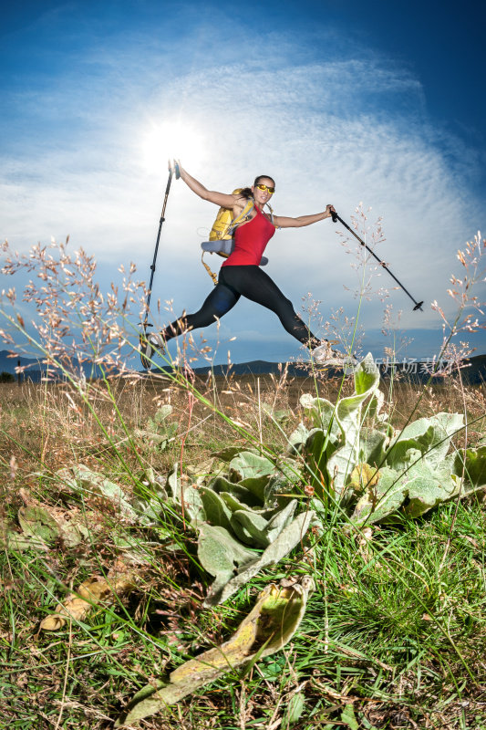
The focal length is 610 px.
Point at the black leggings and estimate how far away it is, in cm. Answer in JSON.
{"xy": [253, 293], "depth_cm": 353.8}
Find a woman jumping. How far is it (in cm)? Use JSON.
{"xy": [246, 272], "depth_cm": 351.3}
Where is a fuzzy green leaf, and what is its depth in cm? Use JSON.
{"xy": [263, 559], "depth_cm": 117.5}
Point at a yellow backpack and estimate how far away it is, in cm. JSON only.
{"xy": [227, 233], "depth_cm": 348.2}
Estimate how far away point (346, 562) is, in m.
1.25
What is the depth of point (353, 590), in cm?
122.5
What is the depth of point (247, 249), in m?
3.50
